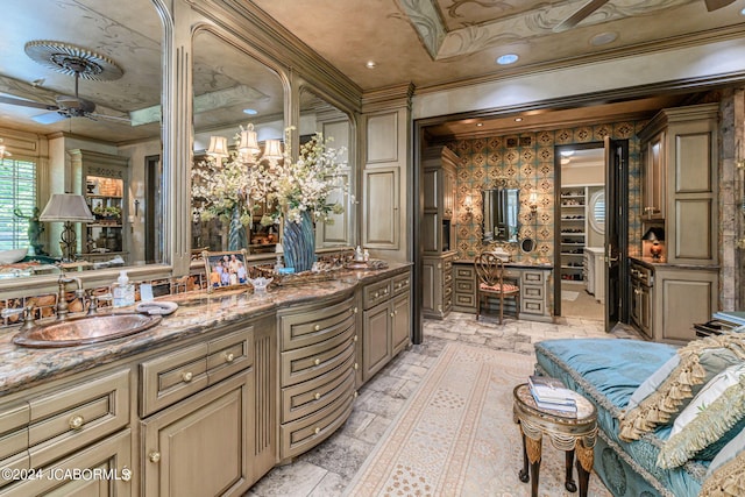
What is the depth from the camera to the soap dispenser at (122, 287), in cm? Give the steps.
Edge pixels: (123, 270), (123, 307)
Physical size across the line of sight: about 18.5 cm
Size in pixels = 307 - 270 = 37 px
Focal length: about 330 px
Distance from the camera = focal length * physical size / size in pixels = 330 * 18.5 / 37 = 165.0 cm
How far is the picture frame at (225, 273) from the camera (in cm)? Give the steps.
Edge pixels: (204, 270), (248, 270)
Physical size across the line of sight: about 28.8 cm
Size in pixels = 248 - 204 = 44 px
Distance from the camera = focal length * physical size / size in pixels = 330 * 28.8 / 44 = 216.0 cm
